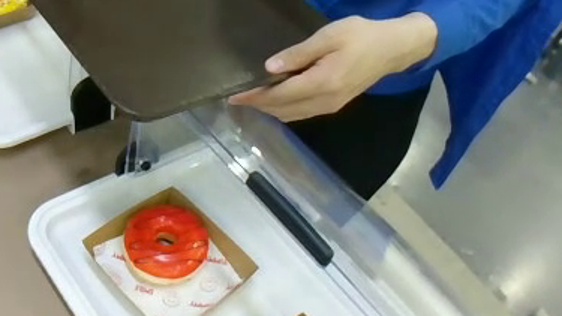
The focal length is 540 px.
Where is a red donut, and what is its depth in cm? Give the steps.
Location: (165, 237)
Opposite edges: (125, 244), (207, 244)
Apparent span = 207 - 125 = 82 px
Actual span: about 8.7 cm
Distance from the camera = focal length * actual span / apparent span = 540 * 8.7 / 82 = 57.3 cm
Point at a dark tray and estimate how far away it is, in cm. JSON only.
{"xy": [165, 12], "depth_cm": 52.2}
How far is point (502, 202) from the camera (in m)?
2.17
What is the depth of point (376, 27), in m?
0.45
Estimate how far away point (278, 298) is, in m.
0.58
